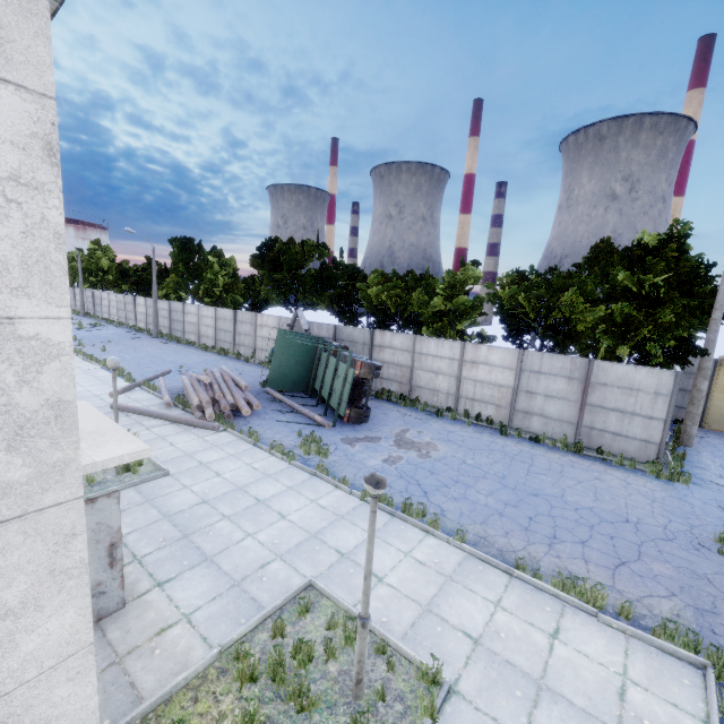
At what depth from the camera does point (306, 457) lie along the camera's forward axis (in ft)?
40.8

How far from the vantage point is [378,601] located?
22.4ft

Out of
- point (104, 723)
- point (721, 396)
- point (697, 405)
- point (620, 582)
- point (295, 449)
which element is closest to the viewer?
point (104, 723)

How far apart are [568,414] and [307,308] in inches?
827

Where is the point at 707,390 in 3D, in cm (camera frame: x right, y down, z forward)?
(1820, 152, 1906)

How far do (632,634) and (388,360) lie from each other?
51.8 ft

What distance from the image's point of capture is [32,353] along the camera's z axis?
7.91 ft

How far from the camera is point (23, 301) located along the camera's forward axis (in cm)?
234

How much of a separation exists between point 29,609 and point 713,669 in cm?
937

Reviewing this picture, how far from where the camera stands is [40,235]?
2348 millimetres

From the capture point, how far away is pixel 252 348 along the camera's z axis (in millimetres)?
29234

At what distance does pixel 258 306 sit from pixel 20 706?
4094 cm

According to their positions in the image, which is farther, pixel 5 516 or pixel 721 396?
pixel 721 396

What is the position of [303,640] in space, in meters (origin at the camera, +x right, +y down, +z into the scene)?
(-0.96, 4.57, 5.94)

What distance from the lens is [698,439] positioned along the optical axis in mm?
17484

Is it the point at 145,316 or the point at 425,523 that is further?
the point at 145,316

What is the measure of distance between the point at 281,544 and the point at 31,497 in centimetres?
646

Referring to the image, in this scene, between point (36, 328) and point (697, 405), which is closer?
point (36, 328)

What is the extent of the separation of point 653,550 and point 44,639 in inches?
459

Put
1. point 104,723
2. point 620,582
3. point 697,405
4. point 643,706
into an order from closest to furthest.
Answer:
1. point 104,723
2. point 643,706
3. point 620,582
4. point 697,405

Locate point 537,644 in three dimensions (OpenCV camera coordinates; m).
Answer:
(3.00, 4.82, 6.18)

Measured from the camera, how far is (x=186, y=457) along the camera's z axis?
1191 centimetres

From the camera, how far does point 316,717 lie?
16.0ft
